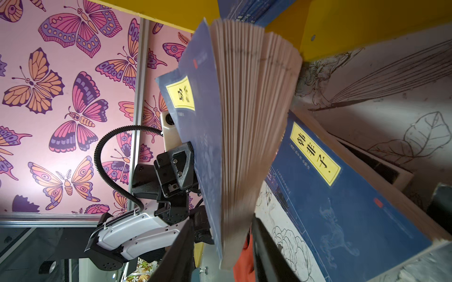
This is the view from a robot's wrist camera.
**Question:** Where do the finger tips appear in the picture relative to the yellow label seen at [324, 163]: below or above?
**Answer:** Below

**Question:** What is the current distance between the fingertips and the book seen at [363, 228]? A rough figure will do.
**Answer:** About 6 inches

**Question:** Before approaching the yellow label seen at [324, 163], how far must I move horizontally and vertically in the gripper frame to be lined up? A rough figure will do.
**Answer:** 5 inches right; 1 inch down

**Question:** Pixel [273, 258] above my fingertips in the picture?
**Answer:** No

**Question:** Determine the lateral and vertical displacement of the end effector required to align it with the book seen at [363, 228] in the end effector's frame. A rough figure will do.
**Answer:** 5 inches right and 2 inches down

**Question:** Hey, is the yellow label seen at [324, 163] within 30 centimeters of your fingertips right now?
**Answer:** Yes

